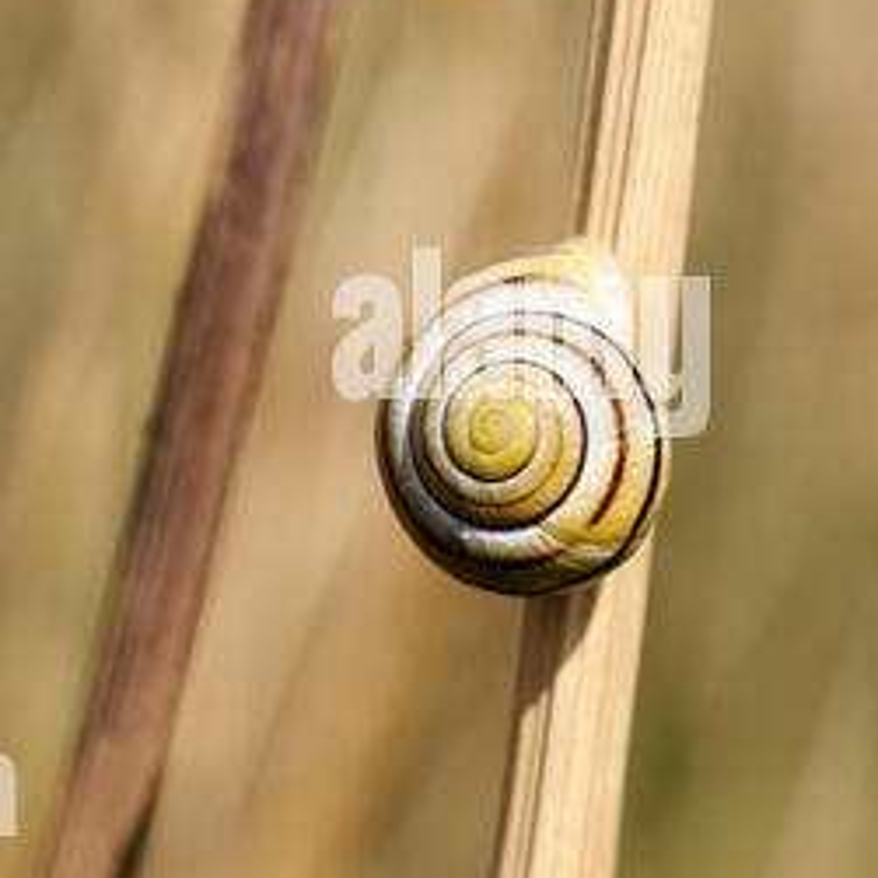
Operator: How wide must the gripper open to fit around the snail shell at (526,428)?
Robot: 0.017 m
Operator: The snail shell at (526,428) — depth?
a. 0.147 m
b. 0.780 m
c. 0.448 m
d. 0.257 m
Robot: a.
